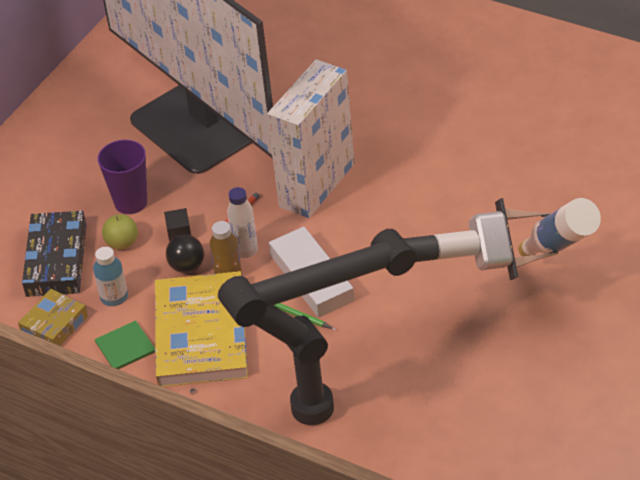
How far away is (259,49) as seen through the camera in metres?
3.151

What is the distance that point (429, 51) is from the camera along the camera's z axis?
363.1cm

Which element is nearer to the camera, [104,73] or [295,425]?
[295,425]

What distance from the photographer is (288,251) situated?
3.243 metres

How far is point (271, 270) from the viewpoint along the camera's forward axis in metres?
3.262

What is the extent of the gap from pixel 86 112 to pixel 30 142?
0.405 ft

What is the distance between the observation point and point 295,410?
3.006m

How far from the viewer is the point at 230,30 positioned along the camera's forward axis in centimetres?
319.9

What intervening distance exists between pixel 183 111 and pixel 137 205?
0.858 ft

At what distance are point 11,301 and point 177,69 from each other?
53.1 centimetres

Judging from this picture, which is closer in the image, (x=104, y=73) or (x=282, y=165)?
(x=282, y=165)

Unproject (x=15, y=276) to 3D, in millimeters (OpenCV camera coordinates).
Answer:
(-527, 63, 3298)

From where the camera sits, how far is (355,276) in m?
2.926

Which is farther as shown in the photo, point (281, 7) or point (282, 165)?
point (281, 7)

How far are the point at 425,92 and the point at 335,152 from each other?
0.962 feet

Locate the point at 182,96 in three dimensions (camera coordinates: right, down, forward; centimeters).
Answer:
(-25.8, -26.9, 357.8)

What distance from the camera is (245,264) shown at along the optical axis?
327.6 centimetres
